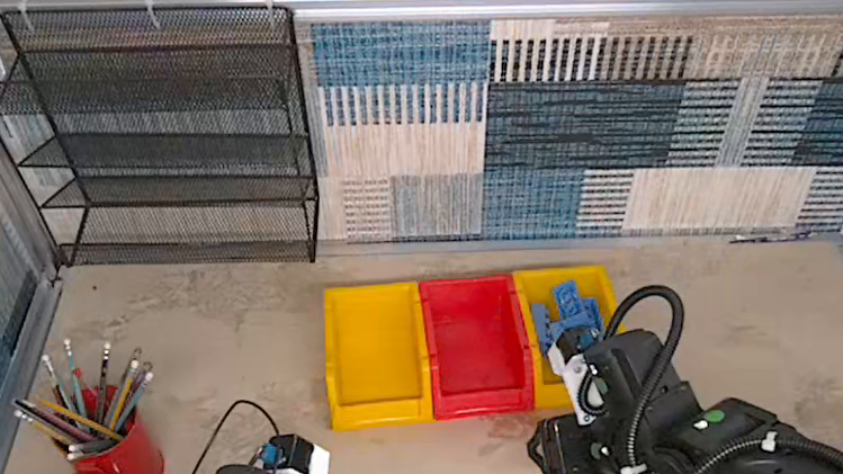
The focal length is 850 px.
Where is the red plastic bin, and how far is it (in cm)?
(490, 347), 113.2 cm
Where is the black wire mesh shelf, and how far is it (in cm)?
(134, 136), 112.4 cm
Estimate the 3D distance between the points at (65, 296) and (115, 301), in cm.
7.3
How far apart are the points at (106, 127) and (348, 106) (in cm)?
31.8
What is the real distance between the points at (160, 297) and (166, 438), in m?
0.229
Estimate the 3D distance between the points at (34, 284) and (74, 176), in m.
0.220
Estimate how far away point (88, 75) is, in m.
1.045
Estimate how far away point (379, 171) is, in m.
1.172
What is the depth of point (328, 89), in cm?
107.9
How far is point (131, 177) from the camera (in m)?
1.161
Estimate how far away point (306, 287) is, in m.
1.186
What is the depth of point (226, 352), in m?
1.142
